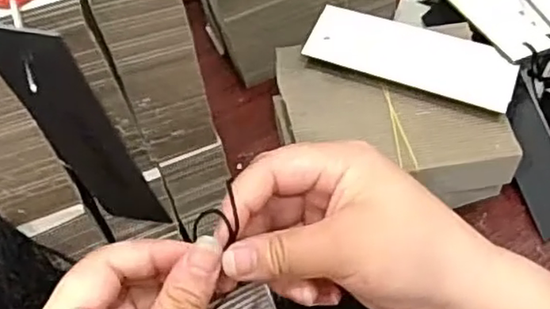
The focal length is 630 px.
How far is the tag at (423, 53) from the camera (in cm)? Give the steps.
Edges: (312, 28), (515, 86)
Actual span ≈ 13.1 cm
Span in the image = sqrt((515 - 312)^2 + (86 - 28)^2) = 211 px
Distance from the camera = focal length * actual span / span in the image = 630 * 13.1 / 211 = 39.1 cm
